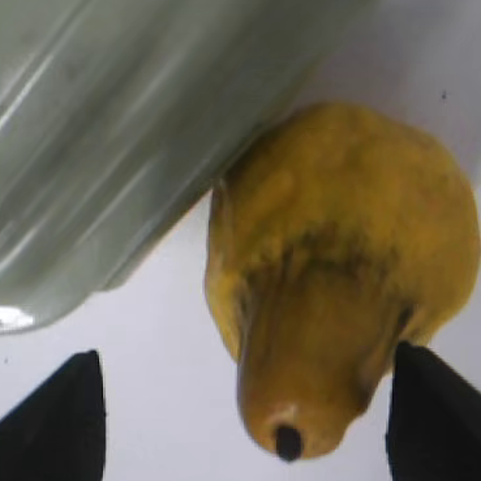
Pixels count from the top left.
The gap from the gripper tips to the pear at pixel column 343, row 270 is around 3.0 centimeters.
